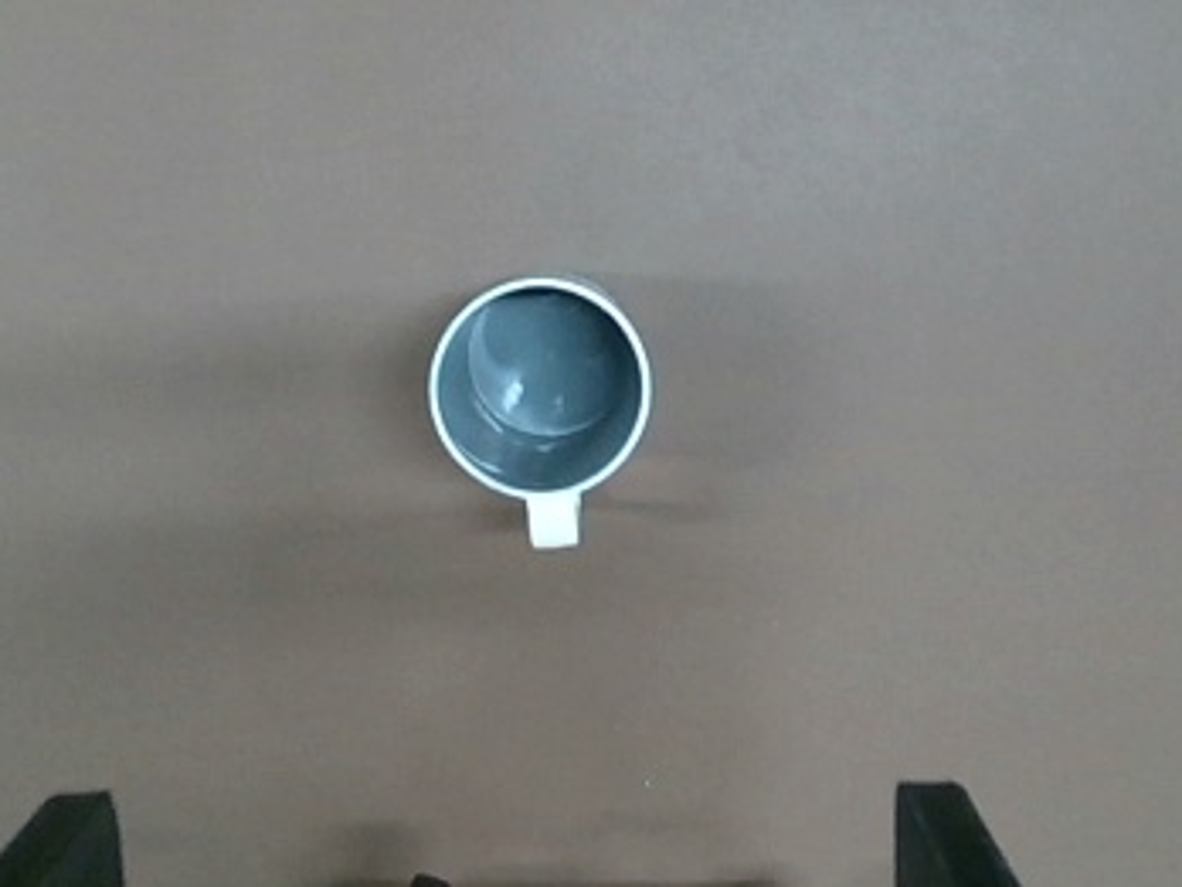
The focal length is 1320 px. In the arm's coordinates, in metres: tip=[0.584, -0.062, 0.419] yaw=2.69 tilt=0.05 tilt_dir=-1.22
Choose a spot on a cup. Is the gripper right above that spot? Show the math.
Cup: at (545, 382)
Going straight down, the gripper lands at: (593, 388)
Error right in the image ≈ -0.021 m
Error up in the image ≈ 0.003 m
Image right, in the arm's axes = (cos(yaw), sin(yaw)) = (cos(2.69), sin(2.69)) = (-0.900, 0.436)
Image up, in the arm's axes = (-sin(yaw), cos(yaw)) = (-0.436, -0.900)
Move = error right × image right + error up × image up = -0.021 × (-0.900, 0.436) + 0.003 × (-0.436, -0.900) = (0.018, -0.012) m
Goal = tip + move = (0.584, -0.062) + (0.018, -0.012) = (0.602, -0.074) m
Distance to move = √(0.018² + (-0.012)²) = 0.022 m
Lined up (within 0.02 m)? 0.022 ≥ 0.02, so no
